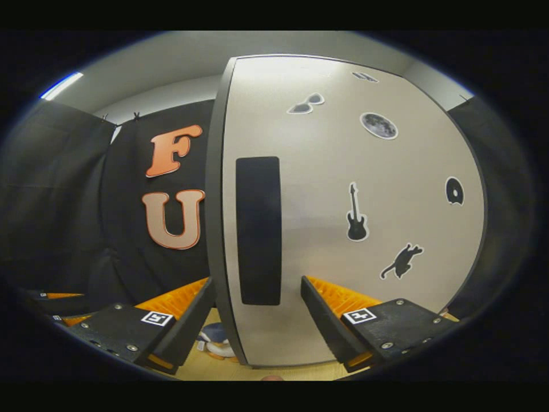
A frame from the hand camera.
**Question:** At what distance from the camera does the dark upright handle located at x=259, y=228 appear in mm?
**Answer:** Roughly 137 mm.

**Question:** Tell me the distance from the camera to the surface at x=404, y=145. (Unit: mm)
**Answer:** Roughly 145 mm.

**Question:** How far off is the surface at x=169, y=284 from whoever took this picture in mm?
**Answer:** Roughly 337 mm.

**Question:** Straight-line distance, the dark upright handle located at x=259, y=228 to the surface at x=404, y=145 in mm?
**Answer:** Roughly 174 mm.

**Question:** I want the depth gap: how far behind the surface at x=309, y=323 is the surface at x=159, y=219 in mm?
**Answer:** Roughly 225 mm.

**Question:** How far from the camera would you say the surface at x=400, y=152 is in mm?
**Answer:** Roughly 144 mm.

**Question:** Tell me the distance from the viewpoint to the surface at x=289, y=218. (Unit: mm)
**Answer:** Roughly 138 mm.

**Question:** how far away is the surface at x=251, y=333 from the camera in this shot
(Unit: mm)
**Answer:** Roughly 129 mm.

